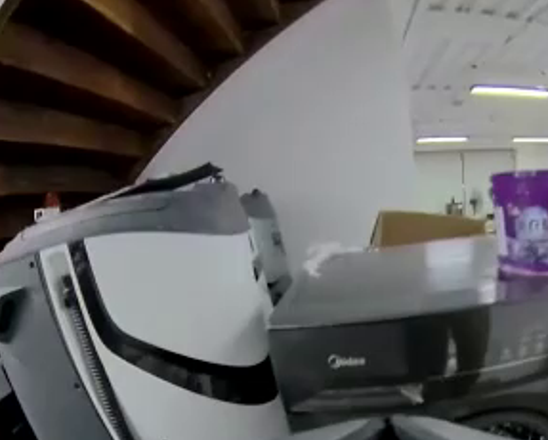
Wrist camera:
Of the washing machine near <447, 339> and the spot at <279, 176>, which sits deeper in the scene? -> spot at <279, 176>
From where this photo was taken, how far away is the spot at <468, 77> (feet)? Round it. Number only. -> 10
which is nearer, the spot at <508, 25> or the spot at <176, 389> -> spot at <176, 389>
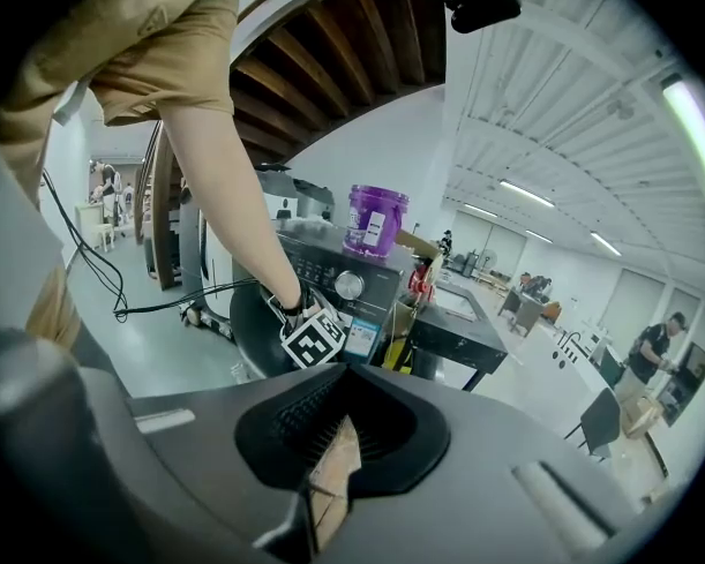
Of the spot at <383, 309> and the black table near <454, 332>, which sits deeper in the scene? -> black table near <454, 332>
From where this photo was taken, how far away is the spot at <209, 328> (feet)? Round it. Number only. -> 3
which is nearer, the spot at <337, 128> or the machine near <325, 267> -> machine near <325, 267>
